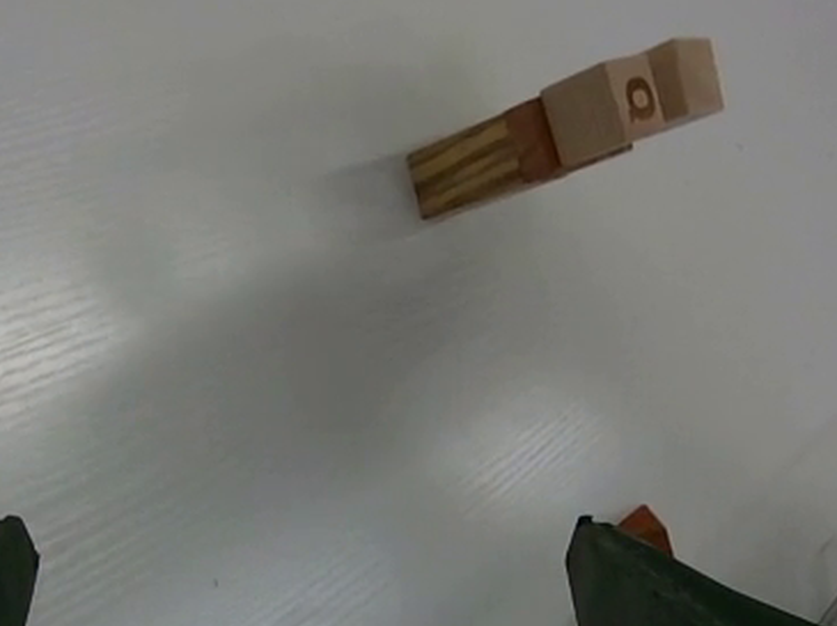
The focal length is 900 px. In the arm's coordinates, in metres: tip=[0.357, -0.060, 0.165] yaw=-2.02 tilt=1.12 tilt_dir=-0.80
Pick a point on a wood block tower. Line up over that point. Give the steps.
Wood block tower: at (558, 122)
Going straight down, the gripper lands at: (12, 553)
Offset right in the picture ≈ 0.171 m
Offset up in the picture ≈ 0.158 m
Picture right, in the arm's axes = (cos(yaw), sin(yaw)) = (cos(-2.02), sin(-2.02)) = (-0.434, -0.901)
Picture up, in the arm's axes = (-sin(yaw), cos(yaw)) = (0.901, -0.434)
Move = offset right · picture right + offset up · picture up = 0.171 · (-0.434, -0.901) + 0.158 · (0.901, -0.434) = (0.068, -0.223) m
Goal = tip + move = (0.357, -0.060) + (0.068, -0.223) = (0.425, -0.283) m
Length of the move = √(0.068² + (-0.223)²) = 0.233 m
Lined up already (within 0.02 m)? 0.233 ≥ 0.02, so no
